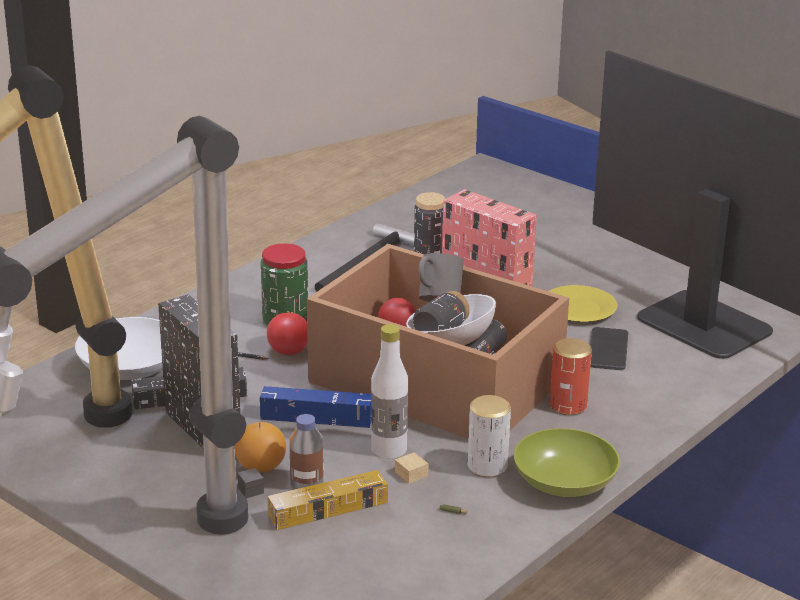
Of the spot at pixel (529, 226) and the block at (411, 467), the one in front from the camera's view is the block at (411, 467).
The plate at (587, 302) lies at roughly 3.13 metres from the camera.
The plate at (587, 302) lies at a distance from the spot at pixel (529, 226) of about 0.22 metres.
